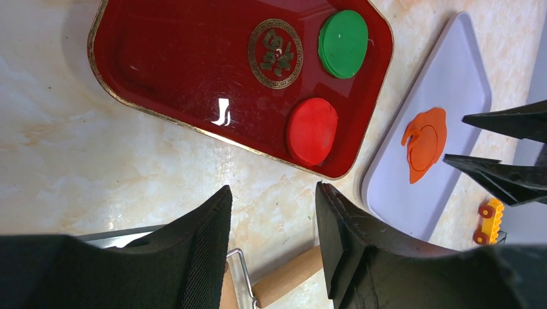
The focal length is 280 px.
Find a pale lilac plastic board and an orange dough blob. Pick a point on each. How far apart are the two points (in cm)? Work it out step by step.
Pale lilac plastic board: pixel (451, 87), depth ≈ 41.5 cm
Orange dough blob: pixel (426, 129), depth ≈ 39.1 cm
Offset across the image ≈ 8.2 cm
Depth offset = 41.5 - 39.1 = 2.4 cm
Straight-line distance = √(offset across the image² + depth offset²) = √(8.2² + 2.4²) = 8.5 cm
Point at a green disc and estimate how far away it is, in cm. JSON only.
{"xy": [344, 30], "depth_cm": 25.9}
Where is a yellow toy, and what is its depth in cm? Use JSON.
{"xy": [491, 209], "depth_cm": 58.8}
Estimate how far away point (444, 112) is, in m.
0.416
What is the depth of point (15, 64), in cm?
14.3
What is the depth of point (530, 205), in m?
0.704
